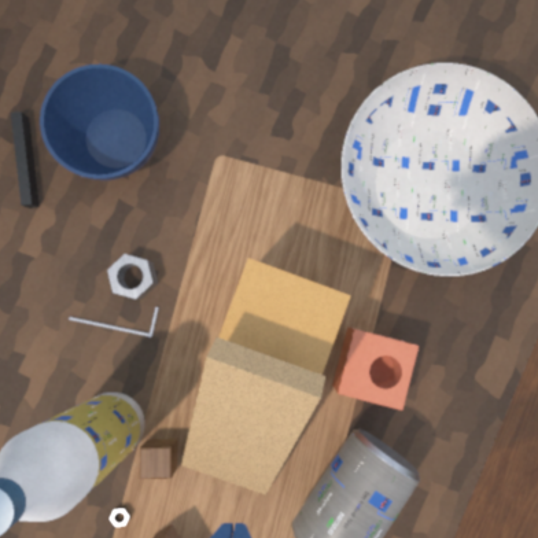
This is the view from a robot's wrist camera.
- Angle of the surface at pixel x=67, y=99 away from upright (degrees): 20 deg
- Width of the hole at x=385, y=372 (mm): 31 mm
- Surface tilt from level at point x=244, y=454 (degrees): 44 deg
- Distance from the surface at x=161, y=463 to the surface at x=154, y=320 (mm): 135 mm
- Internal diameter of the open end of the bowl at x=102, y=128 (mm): 98 mm
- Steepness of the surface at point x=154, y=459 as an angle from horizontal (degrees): 0 deg
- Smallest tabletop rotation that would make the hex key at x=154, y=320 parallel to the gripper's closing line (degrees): 11 deg
